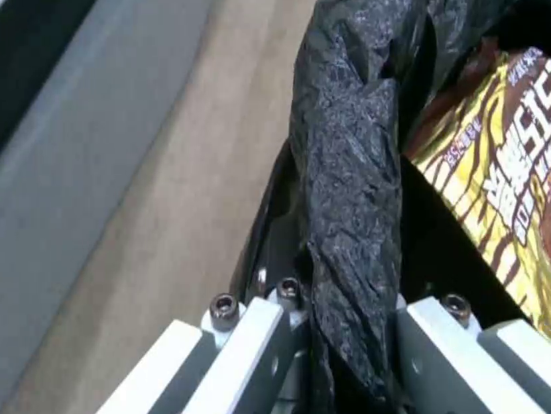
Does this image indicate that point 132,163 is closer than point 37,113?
No

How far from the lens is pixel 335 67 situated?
11.8 centimetres

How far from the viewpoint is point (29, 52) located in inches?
12.44

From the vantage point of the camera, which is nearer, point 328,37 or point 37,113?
point 328,37

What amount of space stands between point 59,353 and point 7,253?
0.442 feet

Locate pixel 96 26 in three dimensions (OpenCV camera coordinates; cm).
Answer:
(-21.4, -16.2, 39.7)

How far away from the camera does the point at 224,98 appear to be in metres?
0.61

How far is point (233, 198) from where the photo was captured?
1.703 feet

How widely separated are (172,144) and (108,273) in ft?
0.61

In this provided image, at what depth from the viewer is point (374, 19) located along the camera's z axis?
124 millimetres

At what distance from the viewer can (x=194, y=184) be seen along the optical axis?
0.53 m

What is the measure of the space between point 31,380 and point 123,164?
0.787ft

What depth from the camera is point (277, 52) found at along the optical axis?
649mm

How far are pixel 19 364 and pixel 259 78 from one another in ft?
1.58

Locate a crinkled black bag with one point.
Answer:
[347, 160]

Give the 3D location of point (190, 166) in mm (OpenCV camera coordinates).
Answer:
(-140, -51, 549)

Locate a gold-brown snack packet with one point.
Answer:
(521, 182)

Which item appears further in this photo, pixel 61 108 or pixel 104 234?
pixel 104 234

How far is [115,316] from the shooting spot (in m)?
0.46
